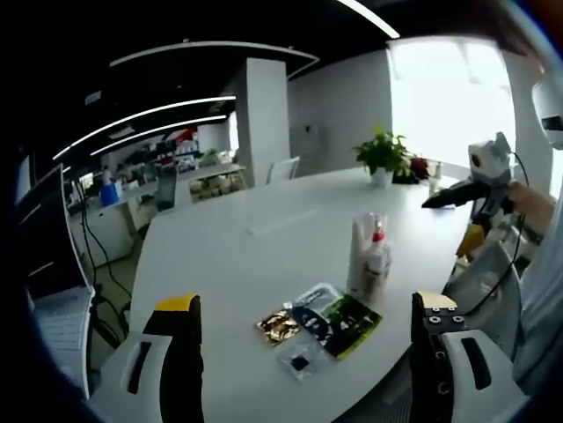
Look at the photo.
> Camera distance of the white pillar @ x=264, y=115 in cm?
Around 251.8 cm.
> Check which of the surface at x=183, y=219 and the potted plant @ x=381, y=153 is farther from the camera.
The potted plant @ x=381, y=153.
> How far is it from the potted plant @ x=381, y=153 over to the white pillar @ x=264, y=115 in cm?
Around 218.1 cm.
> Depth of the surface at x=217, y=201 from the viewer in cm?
Around 102.6 cm.
